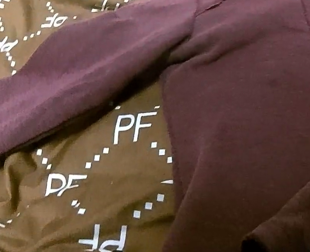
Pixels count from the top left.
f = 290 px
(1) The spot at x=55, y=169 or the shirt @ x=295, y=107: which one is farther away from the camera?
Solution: The more distant is the spot at x=55, y=169.
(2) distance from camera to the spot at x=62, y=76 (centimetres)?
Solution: Depth: 26.7 cm.
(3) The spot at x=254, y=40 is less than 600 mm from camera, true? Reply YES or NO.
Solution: YES.
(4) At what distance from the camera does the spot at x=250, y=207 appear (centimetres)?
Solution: Approximately 16.0 cm.
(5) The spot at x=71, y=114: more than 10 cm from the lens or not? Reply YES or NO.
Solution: YES.
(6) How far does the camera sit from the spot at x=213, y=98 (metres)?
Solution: 0.223 m.
